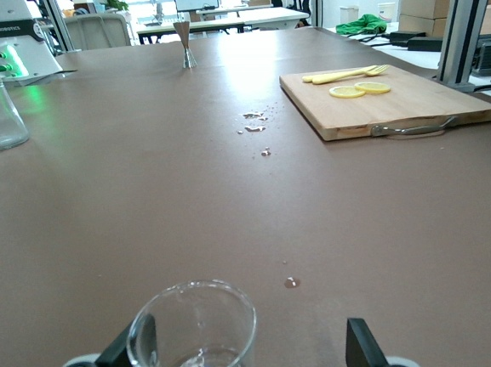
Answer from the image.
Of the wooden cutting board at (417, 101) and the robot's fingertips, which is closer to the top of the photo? the wooden cutting board at (417, 101)
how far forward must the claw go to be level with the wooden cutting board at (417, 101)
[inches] 12.8
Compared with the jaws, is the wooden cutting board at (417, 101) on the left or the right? right
